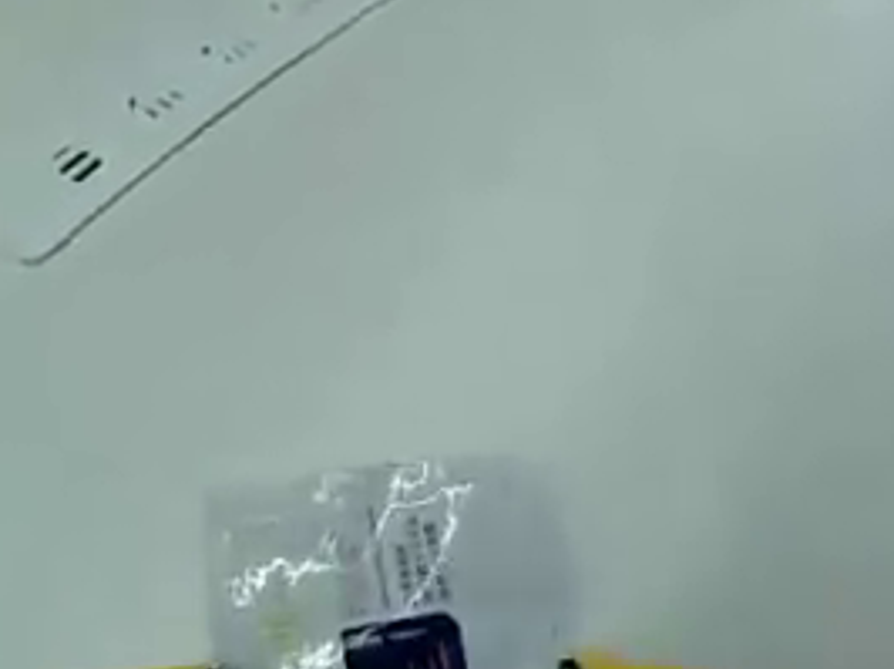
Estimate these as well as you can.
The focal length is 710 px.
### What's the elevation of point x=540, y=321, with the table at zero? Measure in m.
0.000

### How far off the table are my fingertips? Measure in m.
0.032

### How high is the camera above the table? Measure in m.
0.164

